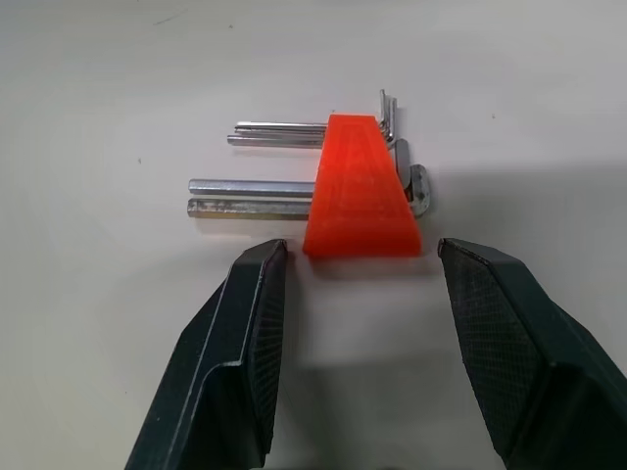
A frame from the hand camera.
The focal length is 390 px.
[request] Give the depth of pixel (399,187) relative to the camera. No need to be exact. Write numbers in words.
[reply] Ninety-seven millimetres
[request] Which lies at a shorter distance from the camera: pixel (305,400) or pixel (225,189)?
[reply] Pixel (305,400)
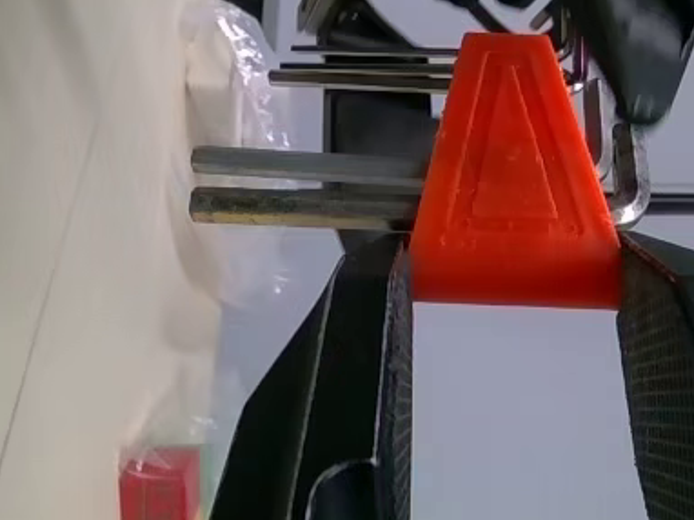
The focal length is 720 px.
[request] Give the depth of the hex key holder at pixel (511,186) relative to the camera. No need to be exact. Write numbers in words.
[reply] One hundred millimetres
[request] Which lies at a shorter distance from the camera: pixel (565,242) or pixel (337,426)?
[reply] Pixel (337,426)
